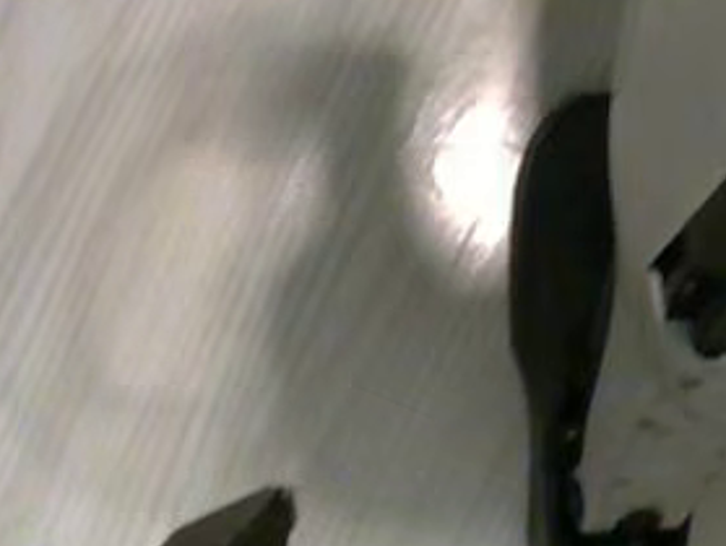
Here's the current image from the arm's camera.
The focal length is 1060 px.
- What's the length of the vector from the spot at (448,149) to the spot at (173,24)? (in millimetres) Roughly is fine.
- 118 mm
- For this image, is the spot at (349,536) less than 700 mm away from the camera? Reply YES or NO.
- YES
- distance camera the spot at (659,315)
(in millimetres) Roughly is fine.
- 228 mm
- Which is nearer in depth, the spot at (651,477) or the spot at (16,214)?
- the spot at (651,477)
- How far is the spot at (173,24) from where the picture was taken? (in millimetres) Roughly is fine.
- 441 mm
